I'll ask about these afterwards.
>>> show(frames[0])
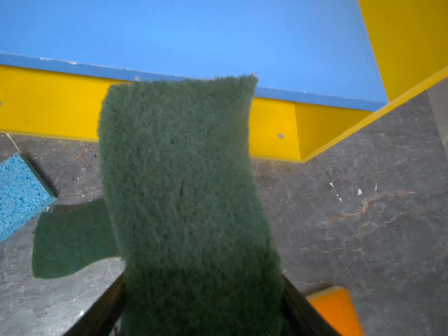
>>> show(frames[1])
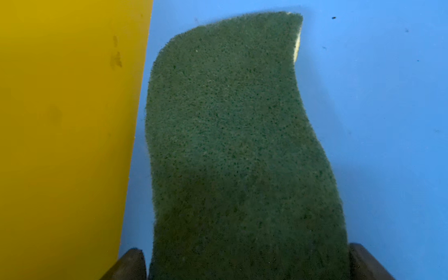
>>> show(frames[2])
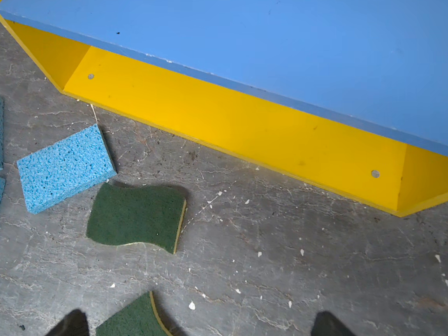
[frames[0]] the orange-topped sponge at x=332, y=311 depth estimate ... 24.5 cm
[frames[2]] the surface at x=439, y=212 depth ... 34.0 cm
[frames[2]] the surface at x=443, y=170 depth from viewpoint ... 27.3 cm
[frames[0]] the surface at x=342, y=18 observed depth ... 21.7 cm
